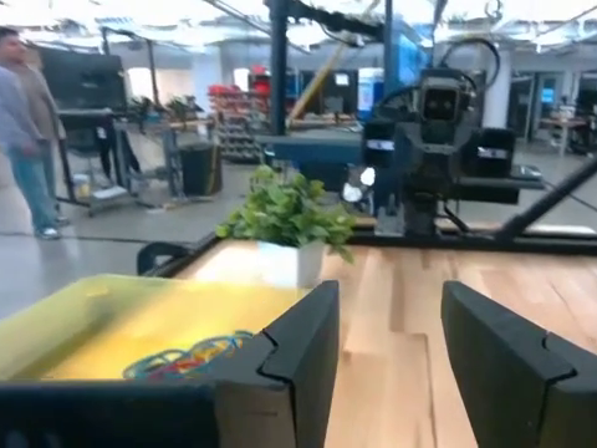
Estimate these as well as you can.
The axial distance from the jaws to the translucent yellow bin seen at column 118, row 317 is 28 centimetres.
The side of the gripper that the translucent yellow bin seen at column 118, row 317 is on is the left.
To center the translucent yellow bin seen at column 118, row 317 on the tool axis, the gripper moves 27 centimetres left and 18 centimetres down.
